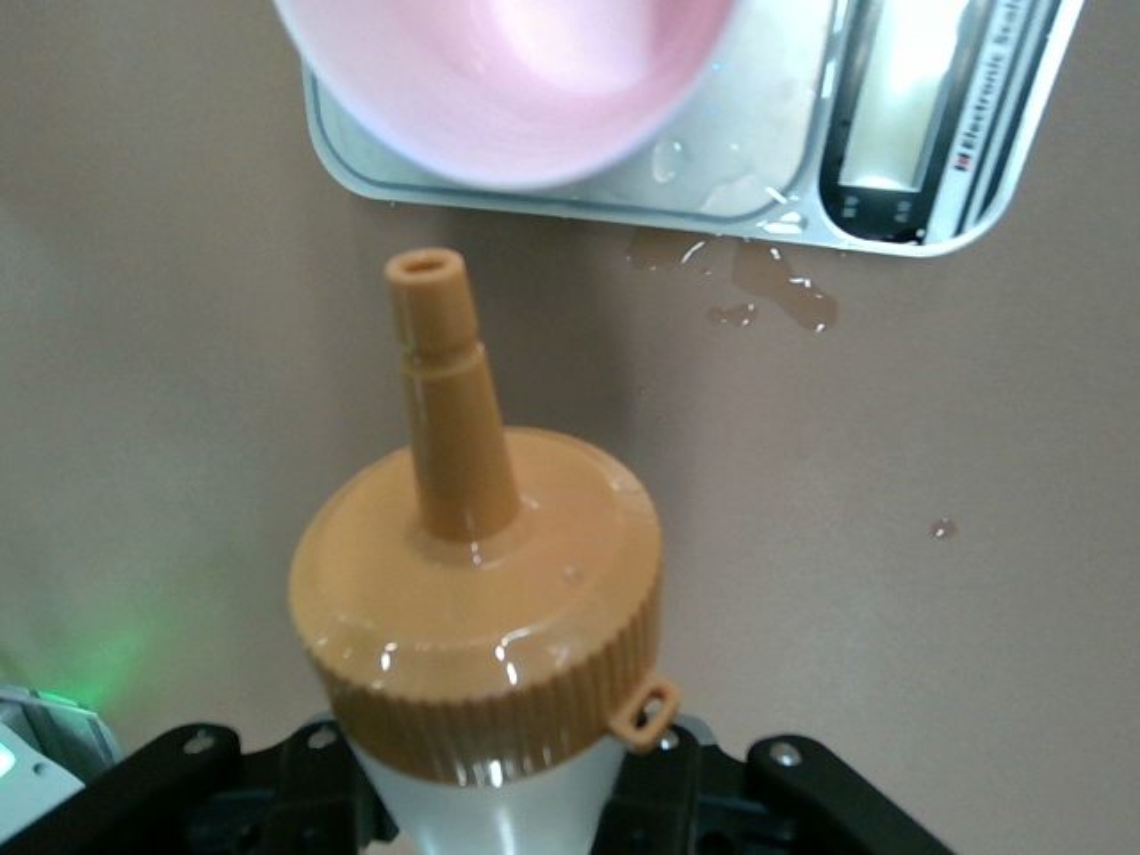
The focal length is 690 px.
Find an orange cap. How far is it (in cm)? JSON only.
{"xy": [478, 606], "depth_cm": 8.6}
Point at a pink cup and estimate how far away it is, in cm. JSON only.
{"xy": [517, 81], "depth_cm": 17.3}
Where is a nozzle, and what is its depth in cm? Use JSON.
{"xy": [437, 348], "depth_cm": 7.8}
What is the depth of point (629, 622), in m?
0.088
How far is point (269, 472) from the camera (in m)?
0.318
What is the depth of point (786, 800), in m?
0.100
